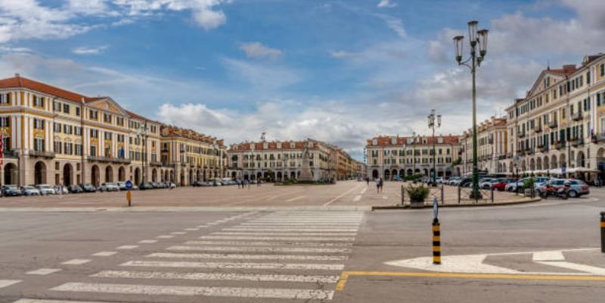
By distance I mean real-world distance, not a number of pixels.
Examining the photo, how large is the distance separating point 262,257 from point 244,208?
51.9 feet

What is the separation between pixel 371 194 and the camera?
4378 centimetres

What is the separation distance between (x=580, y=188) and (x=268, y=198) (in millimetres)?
22833

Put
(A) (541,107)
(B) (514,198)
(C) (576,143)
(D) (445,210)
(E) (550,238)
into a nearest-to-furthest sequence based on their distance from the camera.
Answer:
(E) (550,238)
(D) (445,210)
(B) (514,198)
(C) (576,143)
(A) (541,107)

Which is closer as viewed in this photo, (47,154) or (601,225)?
(601,225)

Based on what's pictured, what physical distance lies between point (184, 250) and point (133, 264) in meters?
1.86

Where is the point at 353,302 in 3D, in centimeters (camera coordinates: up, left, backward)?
(-210, -71, -657)

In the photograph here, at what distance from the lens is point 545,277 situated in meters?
7.96

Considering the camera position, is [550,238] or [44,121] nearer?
[550,238]

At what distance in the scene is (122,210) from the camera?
26516mm

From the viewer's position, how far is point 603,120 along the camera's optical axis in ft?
190

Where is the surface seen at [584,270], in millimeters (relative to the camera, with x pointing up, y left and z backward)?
(-2132, -5088, -8516)

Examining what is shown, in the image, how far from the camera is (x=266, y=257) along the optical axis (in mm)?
10086

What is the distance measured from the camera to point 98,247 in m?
12.1

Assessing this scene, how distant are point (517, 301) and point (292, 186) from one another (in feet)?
239

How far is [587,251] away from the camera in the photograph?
10.6 metres

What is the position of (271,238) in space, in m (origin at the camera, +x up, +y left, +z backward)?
(-2.42, 0.85, -13.09)

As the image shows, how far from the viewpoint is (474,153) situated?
27.7m

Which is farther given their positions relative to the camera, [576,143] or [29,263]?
[576,143]

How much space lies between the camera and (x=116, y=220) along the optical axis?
792 inches

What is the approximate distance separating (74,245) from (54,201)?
3039 cm

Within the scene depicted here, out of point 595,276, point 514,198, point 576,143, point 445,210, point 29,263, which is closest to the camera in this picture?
point 595,276

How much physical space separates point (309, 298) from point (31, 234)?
1234 centimetres
